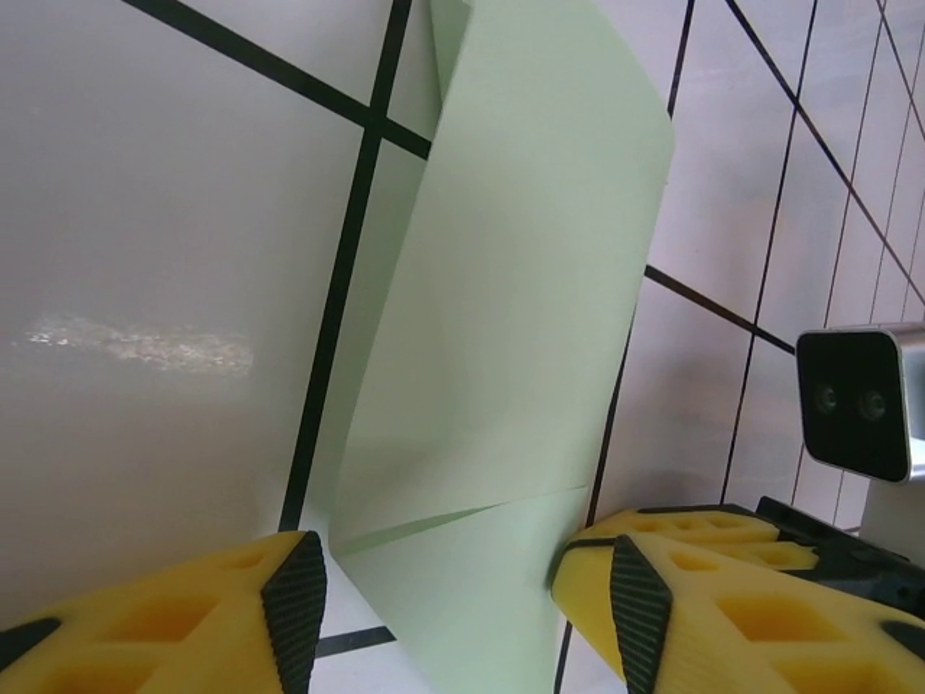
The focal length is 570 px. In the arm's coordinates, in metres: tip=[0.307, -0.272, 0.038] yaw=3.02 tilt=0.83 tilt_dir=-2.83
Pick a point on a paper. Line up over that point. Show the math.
Paper: pixel (506, 289)
Spot straight below the gripper: (370, 509)
Error right in the image ≈ 0.038 m
Error up in the image ≈ 0.042 m
Image right, in the arm's axes = (cos(yaw), sin(yaw)) = (cos(3.02), sin(3.02)) = (-0.993, 0.121)
Image up, in the arm's axes = (-sin(yaw), cos(yaw)) = (-0.121, -0.993)
Move = error right · image right + error up · image up = 0.038 · (-0.993, 0.121) + 0.042 · (-0.121, -0.993) = (-0.043, -0.037) m
New position = tip + move = (0.307, -0.272) + (-0.043, -0.037) = (0.264, -0.309) m
Length of the move = √((-0.043)² + (-0.037)²) = 0.057 m
Already lined up (within 0.02 m)? 0.057 ≥ 0.02, so no
